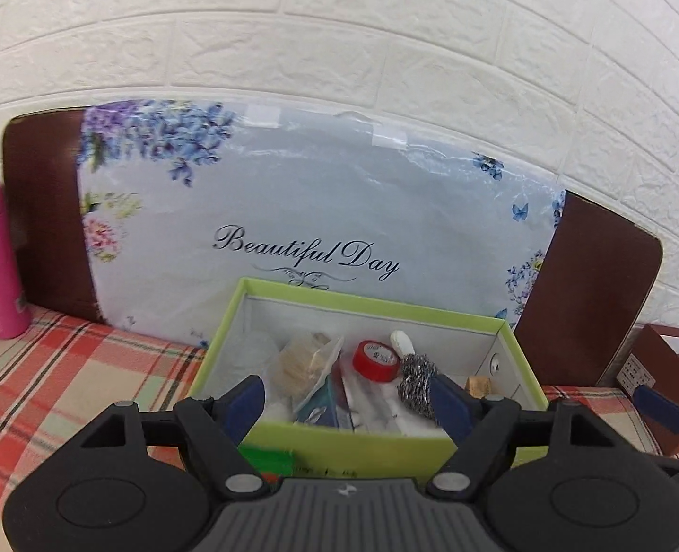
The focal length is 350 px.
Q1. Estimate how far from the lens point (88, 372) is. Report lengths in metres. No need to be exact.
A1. 0.29 metres

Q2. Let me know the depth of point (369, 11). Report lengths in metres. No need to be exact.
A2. 0.24 metres

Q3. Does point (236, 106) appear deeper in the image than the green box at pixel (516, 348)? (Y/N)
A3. N

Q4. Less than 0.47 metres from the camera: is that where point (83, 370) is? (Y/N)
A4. Y

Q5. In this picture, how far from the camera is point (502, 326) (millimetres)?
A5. 346 millimetres

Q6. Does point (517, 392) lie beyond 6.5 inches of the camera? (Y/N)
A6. Y

